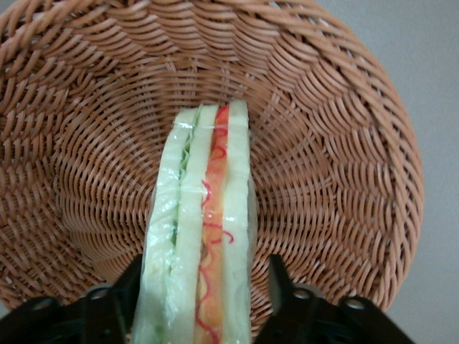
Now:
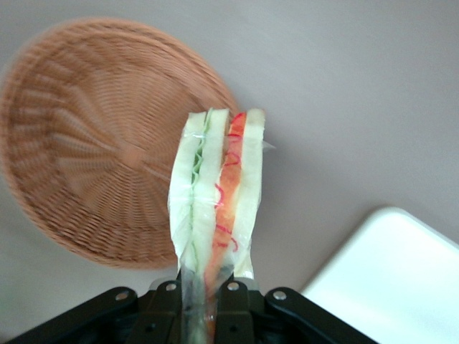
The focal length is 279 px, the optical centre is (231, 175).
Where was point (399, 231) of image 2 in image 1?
out of view
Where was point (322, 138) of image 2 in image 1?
out of view
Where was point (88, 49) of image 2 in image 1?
[155, 23]
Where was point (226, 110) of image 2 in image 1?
moved
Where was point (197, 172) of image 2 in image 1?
moved
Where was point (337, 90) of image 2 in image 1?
out of view
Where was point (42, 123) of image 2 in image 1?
[45, 140]
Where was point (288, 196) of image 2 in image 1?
[415, 300]
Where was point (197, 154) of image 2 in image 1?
moved
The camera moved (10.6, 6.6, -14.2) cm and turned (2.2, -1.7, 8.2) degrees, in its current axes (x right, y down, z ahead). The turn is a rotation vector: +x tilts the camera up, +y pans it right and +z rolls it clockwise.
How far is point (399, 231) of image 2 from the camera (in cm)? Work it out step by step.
Match in image 1: out of view, so can't triangulate
Depth ≈ 37.8 cm
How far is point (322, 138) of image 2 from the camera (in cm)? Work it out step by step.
Match in image 1: out of view, so can't triangulate
Depth ≈ 34.8 cm
